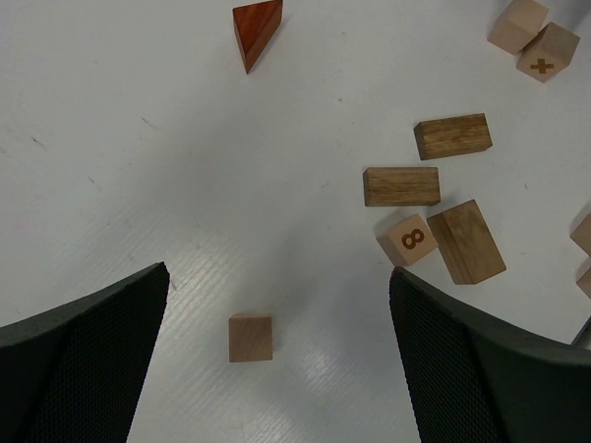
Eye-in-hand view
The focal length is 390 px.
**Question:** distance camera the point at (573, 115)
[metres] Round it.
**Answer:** 0.35 m

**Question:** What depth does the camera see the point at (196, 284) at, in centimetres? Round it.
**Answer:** 30 cm

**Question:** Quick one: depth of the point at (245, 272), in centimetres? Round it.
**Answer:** 30 cm

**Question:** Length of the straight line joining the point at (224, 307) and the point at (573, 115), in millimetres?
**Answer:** 355 mm

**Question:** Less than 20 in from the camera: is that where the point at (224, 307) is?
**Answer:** yes

